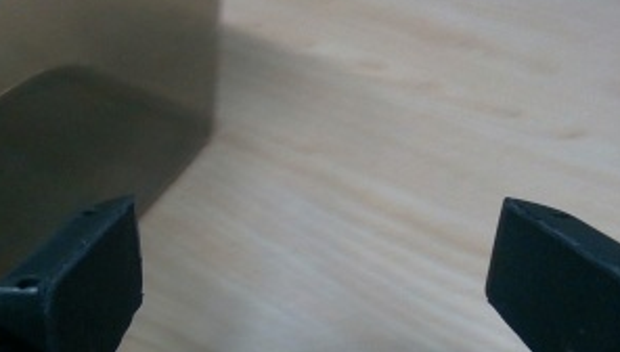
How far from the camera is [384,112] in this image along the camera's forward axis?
0.27 metres

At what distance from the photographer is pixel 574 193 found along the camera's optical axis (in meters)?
0.23

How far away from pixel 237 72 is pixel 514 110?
0.16 meters

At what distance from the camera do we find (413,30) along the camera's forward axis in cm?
33.3

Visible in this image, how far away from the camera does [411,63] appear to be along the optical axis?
0.30 metres

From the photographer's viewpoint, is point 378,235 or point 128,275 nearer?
point 128,275

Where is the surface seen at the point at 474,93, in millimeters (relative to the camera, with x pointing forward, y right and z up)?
(285, 97, 49)

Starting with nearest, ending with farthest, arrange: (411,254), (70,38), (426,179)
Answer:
(70,38)
(411,254)
(426,179)

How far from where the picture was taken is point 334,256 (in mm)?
193

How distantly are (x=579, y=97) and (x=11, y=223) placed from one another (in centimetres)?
30.6

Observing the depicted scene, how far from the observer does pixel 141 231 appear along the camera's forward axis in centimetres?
19.2

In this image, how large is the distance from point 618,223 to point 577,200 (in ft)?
0.06

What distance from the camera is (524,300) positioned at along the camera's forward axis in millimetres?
84

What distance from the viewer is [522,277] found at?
85mm

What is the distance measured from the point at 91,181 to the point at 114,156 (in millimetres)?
13

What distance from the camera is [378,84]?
0.28 m

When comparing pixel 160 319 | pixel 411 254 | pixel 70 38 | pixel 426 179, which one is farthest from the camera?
pixel 426 179

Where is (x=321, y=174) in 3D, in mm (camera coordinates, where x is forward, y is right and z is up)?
(226, 5, 0)

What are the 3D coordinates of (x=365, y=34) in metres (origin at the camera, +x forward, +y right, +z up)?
(0.323, 0.037, 0.097)

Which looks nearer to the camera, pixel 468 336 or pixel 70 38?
pixel 70 38

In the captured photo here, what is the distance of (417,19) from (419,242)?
20.3 centimetres

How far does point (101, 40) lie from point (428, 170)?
161 mm

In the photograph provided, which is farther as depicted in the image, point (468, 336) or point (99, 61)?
point (468, 336)
